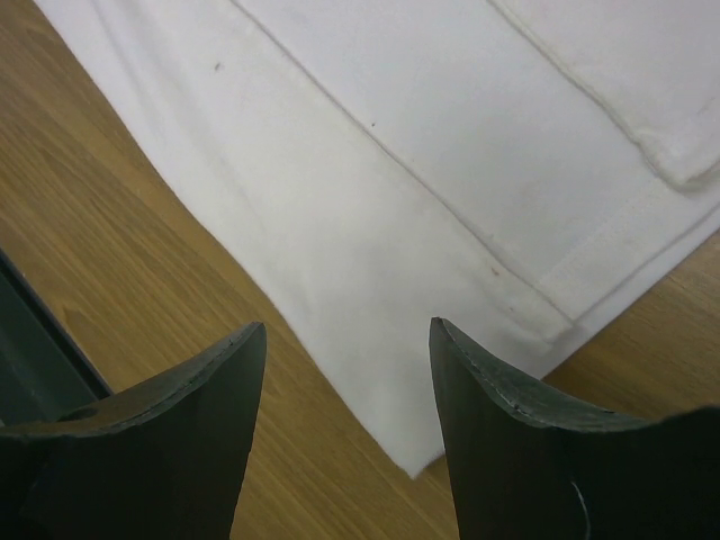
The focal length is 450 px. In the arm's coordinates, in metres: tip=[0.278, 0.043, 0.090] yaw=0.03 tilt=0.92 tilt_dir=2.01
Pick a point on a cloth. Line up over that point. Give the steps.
Cloth: pixel (390, 185)
Where the gripper would land: (416, 307)
Error right in the picture ≈ -0.011 m
Error up in the picture ≈ 0.056 m
Picture right, in the arm's axes = (cos(yaw), sin(yaw)) = (cos(0.03), sin(0.03)) = (1.000, 0.030)
Picture up, in the arm's axes = (-sin(yaw), cos(yaw)) = (-0.030, 1.000)
Move = error right * picture right + error up * picture up = -0.011 * (1.000, 0.030) + 0.056 * (-0.030, 1.000) = (-0.013, 0.056) m
Target = tip + move = (0.278, 0.043) + (-0.013, 0.056) = (0.265, 0.099) m
Distance to move = sqrt((-0.013)^2 + 0.056^2) = 0.057 m
Lined up before the move (within 0.02 m)? 0.057 >= 0.02, so no
